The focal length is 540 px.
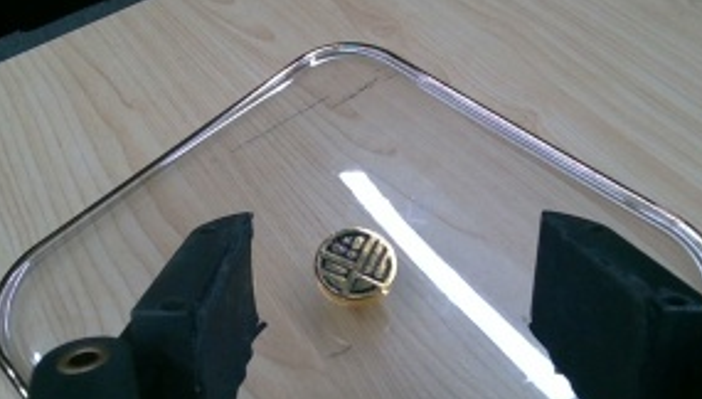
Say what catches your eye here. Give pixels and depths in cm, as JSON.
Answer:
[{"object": "knob", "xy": [358, 262], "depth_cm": 21.2}]

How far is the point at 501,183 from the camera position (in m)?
0.267

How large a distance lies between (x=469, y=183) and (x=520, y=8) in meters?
0.147

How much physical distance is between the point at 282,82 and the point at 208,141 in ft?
0.187

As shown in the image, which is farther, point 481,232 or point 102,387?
point 481,232

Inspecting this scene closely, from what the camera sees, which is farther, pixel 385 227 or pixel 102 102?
pixel 102 102

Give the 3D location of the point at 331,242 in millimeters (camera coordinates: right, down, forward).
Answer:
(-8, 18, 217)

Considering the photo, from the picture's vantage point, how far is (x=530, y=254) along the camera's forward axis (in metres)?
0.244

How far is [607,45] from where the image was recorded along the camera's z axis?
32.3 centimetres

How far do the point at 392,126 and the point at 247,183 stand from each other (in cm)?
8.3

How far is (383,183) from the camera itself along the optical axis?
26.8cm

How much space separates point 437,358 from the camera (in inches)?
8.57

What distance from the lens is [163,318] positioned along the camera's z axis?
0.068 meters

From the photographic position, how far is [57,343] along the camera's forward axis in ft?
0.744

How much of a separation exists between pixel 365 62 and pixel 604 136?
139 millimetres

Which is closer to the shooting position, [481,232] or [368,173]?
[481,232]

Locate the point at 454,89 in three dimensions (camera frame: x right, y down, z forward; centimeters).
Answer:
(5.8, -6.2, 30.3)

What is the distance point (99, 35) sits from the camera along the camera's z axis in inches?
13.48
